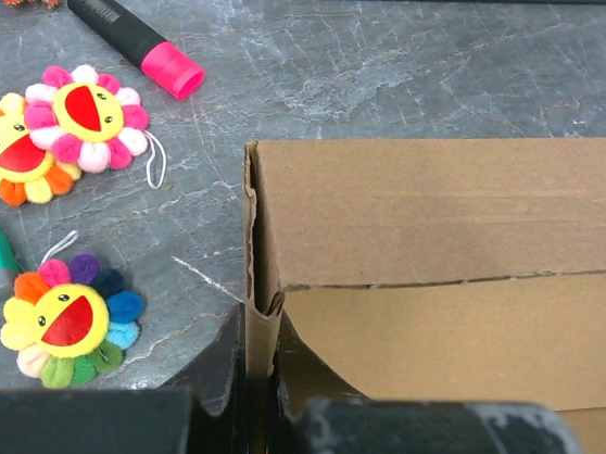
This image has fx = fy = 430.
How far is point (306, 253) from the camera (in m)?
0.082
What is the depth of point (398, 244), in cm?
8.4
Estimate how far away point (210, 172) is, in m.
0.274
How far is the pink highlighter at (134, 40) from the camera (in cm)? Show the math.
Physical span ≈ 2.4 cm
Endpoints: (123, 55), (147, 26)
Span in the image = √((147 - 123)² + (55 - 26)²) = 38 px
Distance from the camera = focal length × physical span / span in the image = 430 × 2.4 / 38 = 27.2 cm
